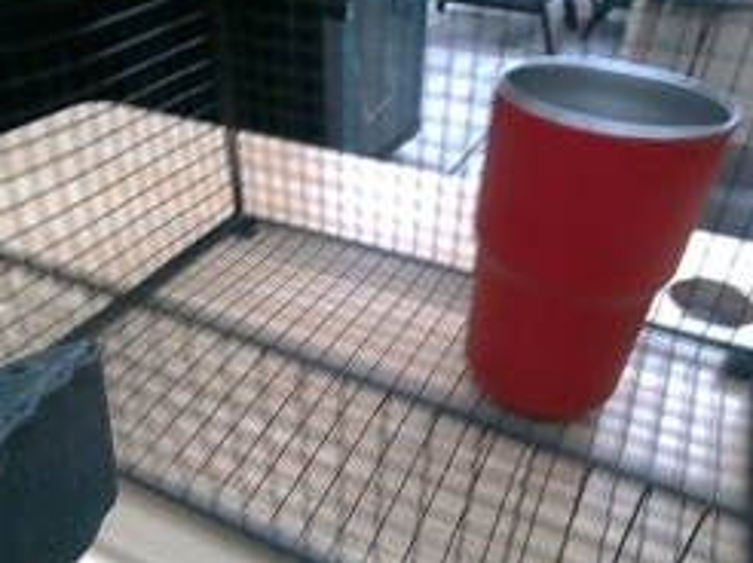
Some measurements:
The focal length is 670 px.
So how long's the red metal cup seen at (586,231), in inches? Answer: Somewhere around 5.9in.
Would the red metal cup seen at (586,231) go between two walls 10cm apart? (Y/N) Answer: Y
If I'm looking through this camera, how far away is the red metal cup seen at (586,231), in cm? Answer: Roughly 22.6cm from the viewpoint.
